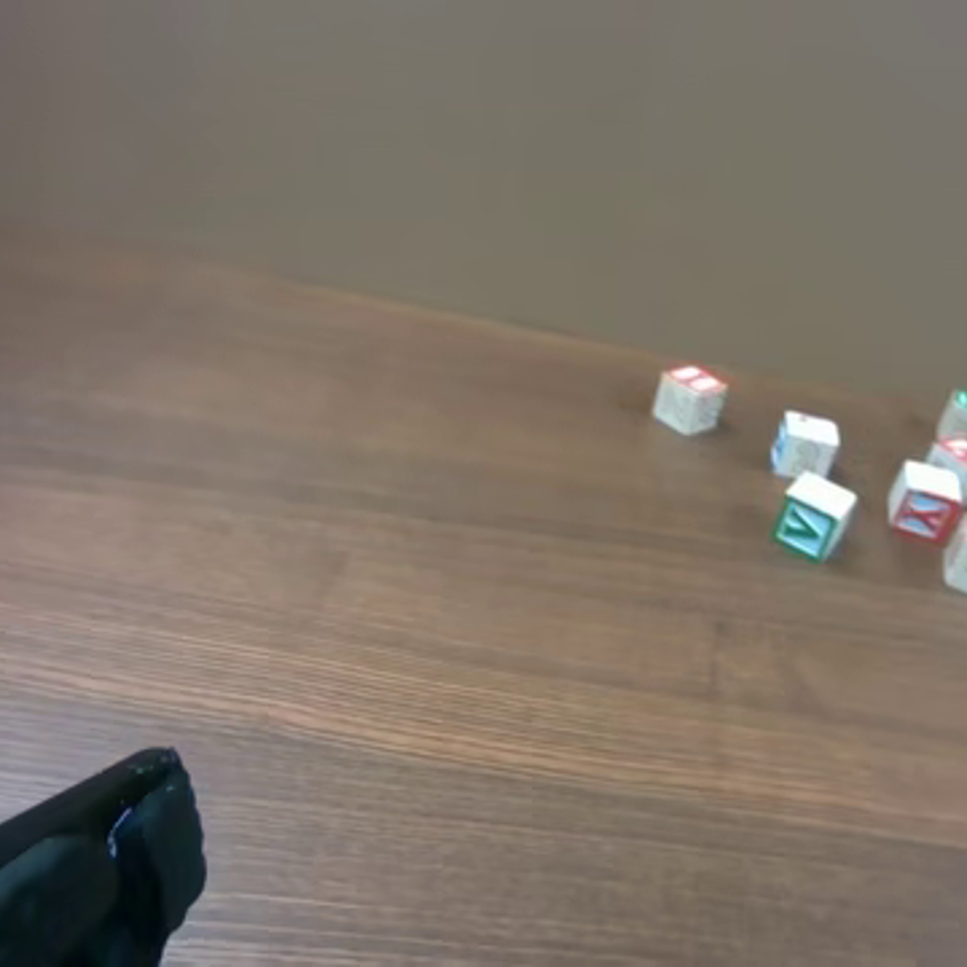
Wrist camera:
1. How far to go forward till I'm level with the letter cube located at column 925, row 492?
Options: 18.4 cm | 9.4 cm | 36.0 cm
36.0 cm
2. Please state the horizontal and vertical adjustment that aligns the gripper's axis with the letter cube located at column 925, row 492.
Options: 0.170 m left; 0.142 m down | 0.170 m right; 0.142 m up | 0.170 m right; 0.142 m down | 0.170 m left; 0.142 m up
0.170 m right; 0.142 m down
